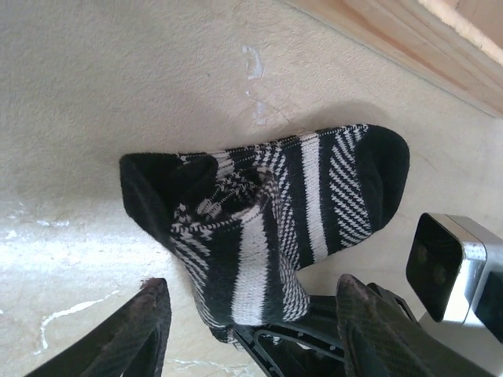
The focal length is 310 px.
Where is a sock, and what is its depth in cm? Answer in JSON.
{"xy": [341, 170], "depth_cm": 16.5}
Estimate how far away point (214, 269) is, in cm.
10.8
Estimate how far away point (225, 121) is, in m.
0.139
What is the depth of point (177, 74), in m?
0.123
